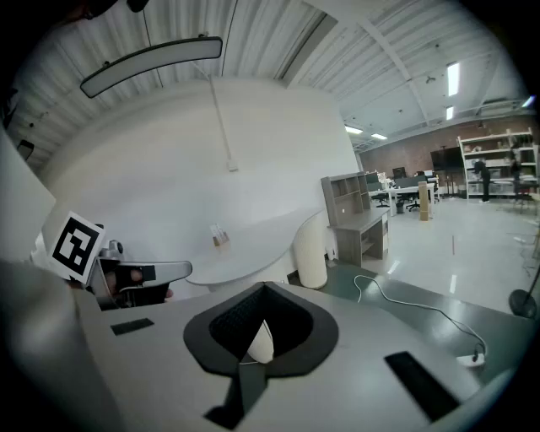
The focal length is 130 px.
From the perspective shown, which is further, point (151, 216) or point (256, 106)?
point (256, 106)

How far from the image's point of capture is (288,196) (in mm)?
1303

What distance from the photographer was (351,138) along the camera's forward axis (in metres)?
3.893

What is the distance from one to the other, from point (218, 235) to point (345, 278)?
4.082 feet

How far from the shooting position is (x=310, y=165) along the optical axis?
140.5 centimetres

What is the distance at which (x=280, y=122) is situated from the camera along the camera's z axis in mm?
1253

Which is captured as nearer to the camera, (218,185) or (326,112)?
(218,185)

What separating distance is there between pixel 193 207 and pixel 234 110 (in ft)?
3.530

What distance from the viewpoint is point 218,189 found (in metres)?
1.054

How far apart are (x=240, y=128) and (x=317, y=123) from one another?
1099 millimetres

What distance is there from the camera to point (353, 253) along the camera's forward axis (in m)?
1.308

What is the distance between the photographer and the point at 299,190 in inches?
53.14

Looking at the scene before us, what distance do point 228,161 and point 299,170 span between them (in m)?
0.770

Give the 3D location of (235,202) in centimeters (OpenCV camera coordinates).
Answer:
(-28.9, -13.9, 111.5)

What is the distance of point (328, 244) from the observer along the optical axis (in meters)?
1.541

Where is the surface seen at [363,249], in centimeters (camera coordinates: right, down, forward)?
(129.9, 42.1, 148.0)

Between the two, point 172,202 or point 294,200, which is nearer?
point 172,202

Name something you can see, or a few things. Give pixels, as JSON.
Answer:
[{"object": "table", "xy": [252, 245]}]
